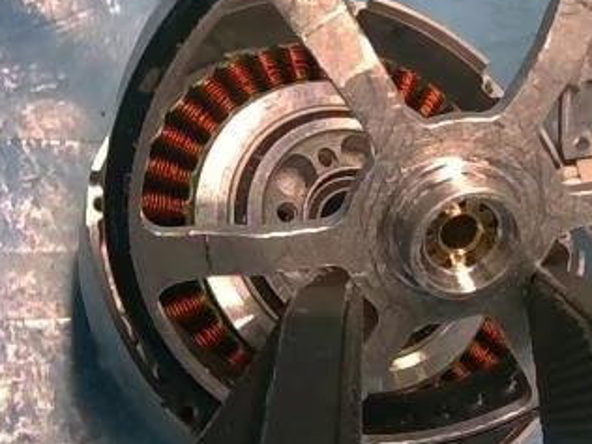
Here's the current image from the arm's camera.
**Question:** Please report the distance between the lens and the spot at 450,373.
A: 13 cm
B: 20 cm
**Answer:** A

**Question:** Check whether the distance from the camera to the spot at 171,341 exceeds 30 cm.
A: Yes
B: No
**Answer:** B

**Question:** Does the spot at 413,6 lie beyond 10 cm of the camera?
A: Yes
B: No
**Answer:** A

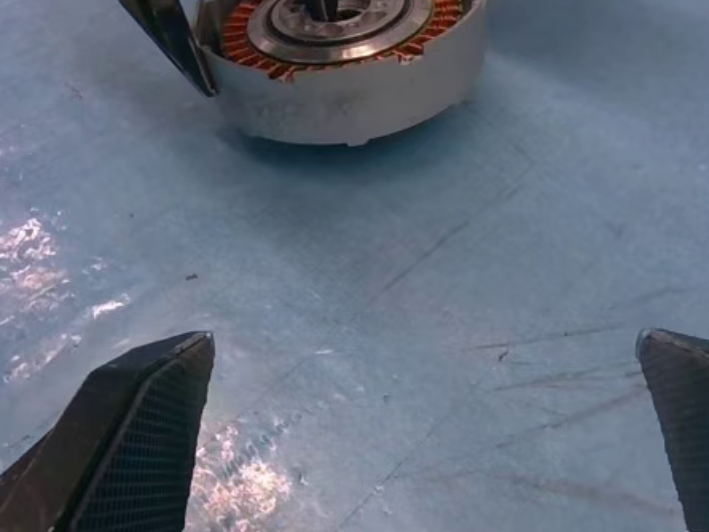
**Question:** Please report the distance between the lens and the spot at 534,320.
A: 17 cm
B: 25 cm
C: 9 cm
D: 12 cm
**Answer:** A

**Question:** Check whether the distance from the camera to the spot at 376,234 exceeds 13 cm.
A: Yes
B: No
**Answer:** A

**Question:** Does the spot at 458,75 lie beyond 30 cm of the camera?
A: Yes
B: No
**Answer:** B

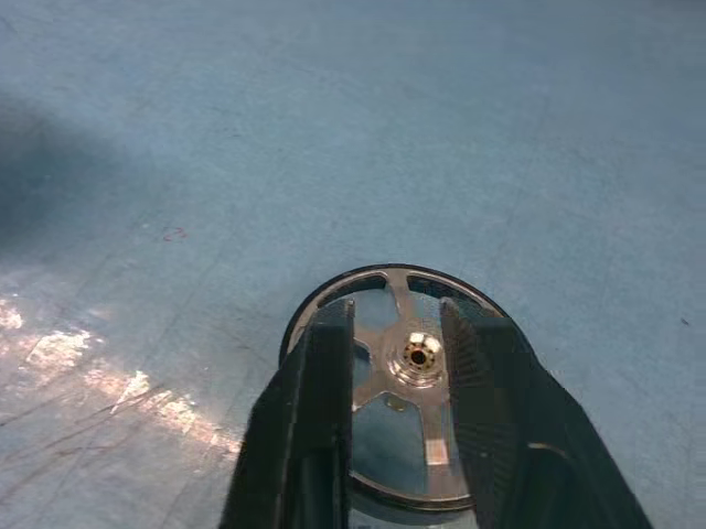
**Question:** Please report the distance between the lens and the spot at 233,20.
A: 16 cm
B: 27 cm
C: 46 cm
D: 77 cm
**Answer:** B

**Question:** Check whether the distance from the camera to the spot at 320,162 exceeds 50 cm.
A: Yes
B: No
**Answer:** B

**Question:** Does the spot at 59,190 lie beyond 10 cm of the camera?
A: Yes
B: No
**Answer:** A

